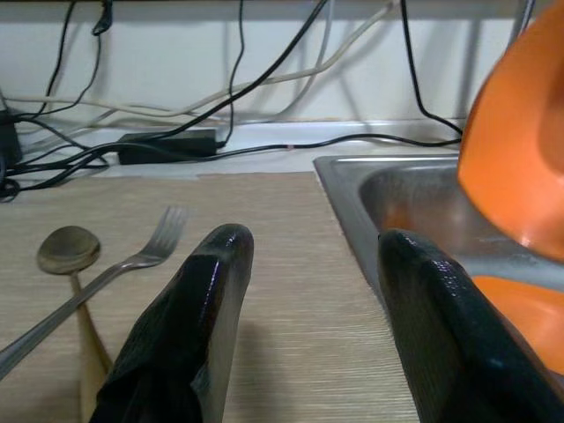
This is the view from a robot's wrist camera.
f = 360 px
further back: point <52, 318> or point <322, 397> = Point <52, 318>.
point <266, 264> distance to camera = 10 inches.
point <25, 115> distance from viewpoint = 19 inches.
point <322, 397>–point <95, 336> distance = 5 inches.
measured distance point <25, 115> to point <52, 318> = 16 inches.
sensor-to-point <43, 120> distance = 20 inches.
lens-to-point <95, 336> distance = 8 inches.
